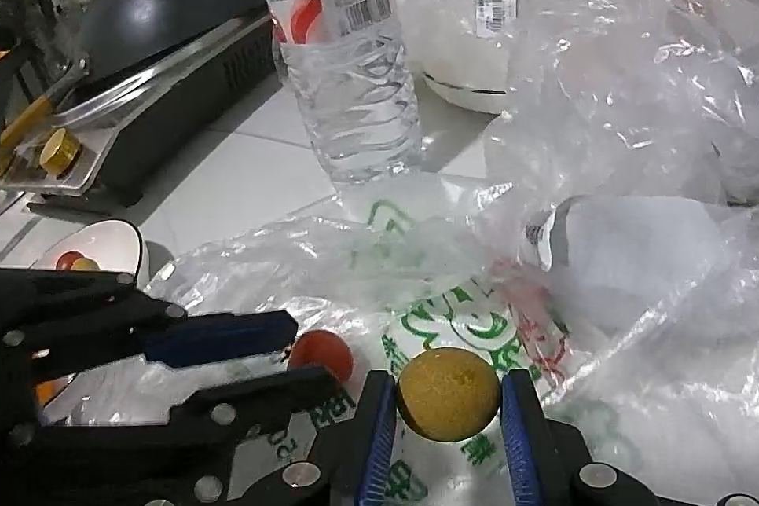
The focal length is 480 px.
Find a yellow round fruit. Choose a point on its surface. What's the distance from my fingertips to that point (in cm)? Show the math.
Where the fingertips would meet: pixel (450, 388), depth: about 12.9 cm
Yellow round fruit: pixel (448, 395), depth: about 11.2 cm
Forward = object depth - fingertip depth = 11.2 - 12.9 = -1.7 cm
Right of the fingertips: about -0.1 cm
Down from the fingertips: about -0.3 cm
Total distance = sqrt(forward^2 + right^2 + down^2) = sqrt((-1.7)^2 + (-0.1)^2 + (-0.3)^2) = 1.7 cm
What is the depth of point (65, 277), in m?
0.139
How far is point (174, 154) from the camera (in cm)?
41.2
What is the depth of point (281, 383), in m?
0.147
